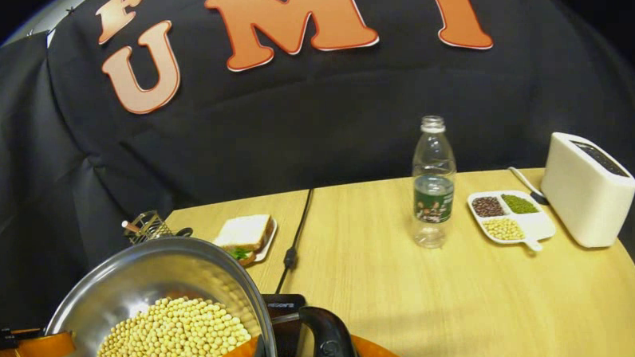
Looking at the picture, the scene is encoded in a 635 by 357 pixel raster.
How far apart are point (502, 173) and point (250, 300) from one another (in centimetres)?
63.1

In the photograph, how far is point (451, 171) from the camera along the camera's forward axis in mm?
308

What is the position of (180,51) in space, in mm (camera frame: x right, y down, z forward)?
(-338, -403, 525)

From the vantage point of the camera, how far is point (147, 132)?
64.5 cm

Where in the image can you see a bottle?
[431,182]

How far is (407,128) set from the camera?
601 millimetres

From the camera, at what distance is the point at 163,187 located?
759mm

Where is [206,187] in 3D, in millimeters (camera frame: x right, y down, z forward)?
(-335, 21, 728)

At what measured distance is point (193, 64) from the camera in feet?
1.790

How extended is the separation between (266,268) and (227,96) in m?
0.470

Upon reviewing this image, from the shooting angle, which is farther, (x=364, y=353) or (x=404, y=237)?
(x=404, y=237)

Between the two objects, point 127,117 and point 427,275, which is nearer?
point 427,275

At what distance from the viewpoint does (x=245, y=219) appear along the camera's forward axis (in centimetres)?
46.9

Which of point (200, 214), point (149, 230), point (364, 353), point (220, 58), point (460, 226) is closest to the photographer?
point (364, 353)

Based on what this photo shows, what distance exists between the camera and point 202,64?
1.790 ft

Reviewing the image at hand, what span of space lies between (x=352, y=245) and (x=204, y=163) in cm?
50.3

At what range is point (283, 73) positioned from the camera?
0.555 meters

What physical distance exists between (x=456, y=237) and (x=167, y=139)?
0.757 metres
